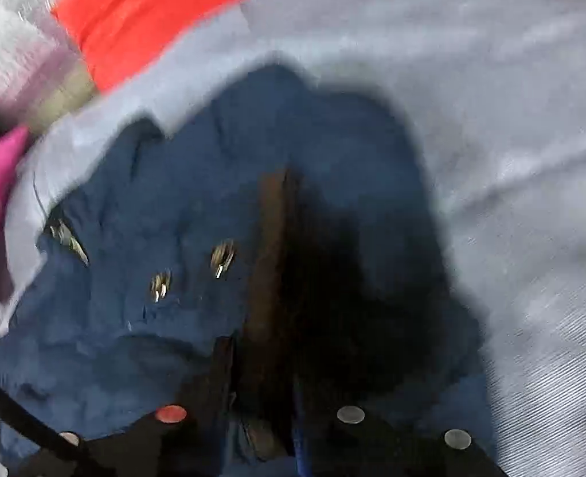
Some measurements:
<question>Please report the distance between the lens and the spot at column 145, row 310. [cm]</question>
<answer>18.5 centimetres</answer>
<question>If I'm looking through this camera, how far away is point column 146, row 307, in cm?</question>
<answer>18.4 centimetres</answer>
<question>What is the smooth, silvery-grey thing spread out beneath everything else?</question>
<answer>It looks like a sheet or cover made of silvery-grey fabric.</answer>
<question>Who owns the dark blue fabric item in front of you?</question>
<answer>Can't tell from the photo.</answer>
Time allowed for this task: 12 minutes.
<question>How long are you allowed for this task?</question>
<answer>12 minutes</answer>
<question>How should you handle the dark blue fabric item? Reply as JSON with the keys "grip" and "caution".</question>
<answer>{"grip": "pinch a fold of the fabric gently but firmly", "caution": "lift slowly and avoid snagging the small metal pieces"}</answer>
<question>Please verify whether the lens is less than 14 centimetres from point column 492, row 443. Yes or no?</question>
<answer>yes</answer>
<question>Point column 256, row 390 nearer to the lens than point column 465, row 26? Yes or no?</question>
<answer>yes</answer>
